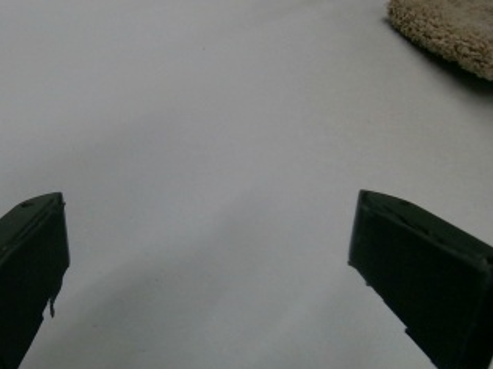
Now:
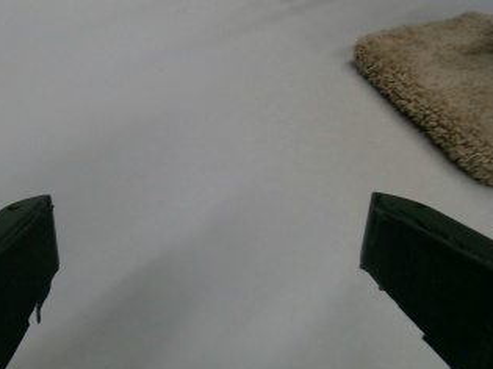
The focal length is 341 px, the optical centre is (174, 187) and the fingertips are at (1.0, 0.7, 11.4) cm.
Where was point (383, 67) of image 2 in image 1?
[415, 15]
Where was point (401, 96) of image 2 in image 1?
[432, 35]
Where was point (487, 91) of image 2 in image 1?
out of view
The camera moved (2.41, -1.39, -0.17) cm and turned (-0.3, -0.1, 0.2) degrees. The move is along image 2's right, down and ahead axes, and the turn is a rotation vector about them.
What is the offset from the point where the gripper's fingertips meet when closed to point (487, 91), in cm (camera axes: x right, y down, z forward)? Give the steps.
Match in image 1: out of view, so can't triangulate
Depth: about 21.6 cm
Right of the camera: about 20.0 cm
Down from the camera: about -6.2 cm
From the fingertips = (right, down, depth) - fingertips = (20.0, -6.2, 21.6) - (1.0, 0.7, 11.4) = (19.0, -6.9, 10.2) cm
Would the fingertips close on that exact spot? no
